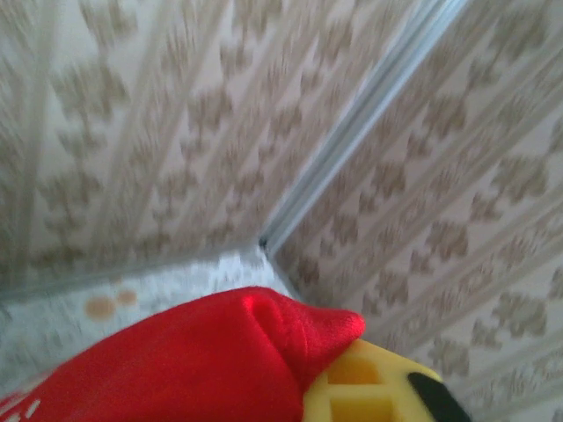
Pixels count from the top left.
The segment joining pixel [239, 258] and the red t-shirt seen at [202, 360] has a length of 64.1 centimetres.
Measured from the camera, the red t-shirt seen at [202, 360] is 6.4 centimetres away.
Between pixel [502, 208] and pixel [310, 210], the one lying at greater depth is pixel [310, 210].
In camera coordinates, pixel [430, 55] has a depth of 53.3 centimetres.
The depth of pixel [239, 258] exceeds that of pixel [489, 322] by 19.3 centimetres.
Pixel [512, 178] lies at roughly 47.1 centimetres from the camera.
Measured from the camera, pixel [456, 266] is 53.2 centimetres away.
